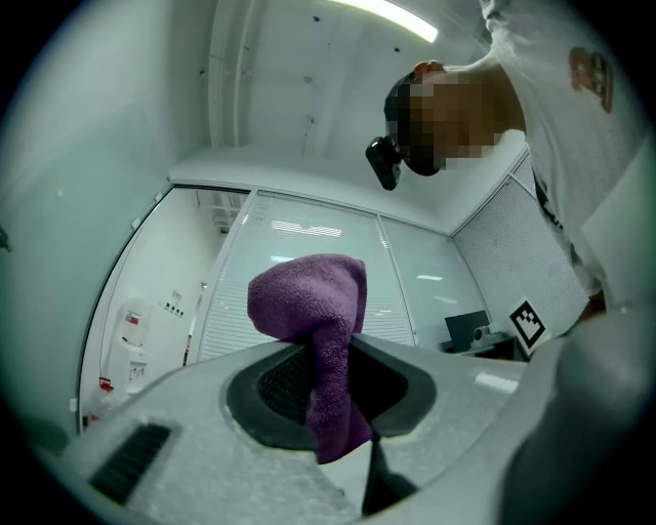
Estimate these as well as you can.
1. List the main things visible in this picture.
purple cloth, dark gripper, person, glass partitions with blinds, monitor, black-and-white marker, ceiling light
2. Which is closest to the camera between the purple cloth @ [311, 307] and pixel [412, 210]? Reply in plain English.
For the purple cloth @ [311, 307] versus pixel [412, 210], closer to the camera is the purple cloth @ [311, 307].
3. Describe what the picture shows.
A fisheye view of a white room with glass partitions shows a purple cloth held up at a dark gripper while a person in a white shirt leans in from the right.
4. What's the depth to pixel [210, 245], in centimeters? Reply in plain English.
The camera depth at pixel [210, 245] is 247.0 cm.
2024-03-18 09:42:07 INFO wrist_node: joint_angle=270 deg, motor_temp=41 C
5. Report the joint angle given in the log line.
270 deg
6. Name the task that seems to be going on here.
picking up or handling a cloth
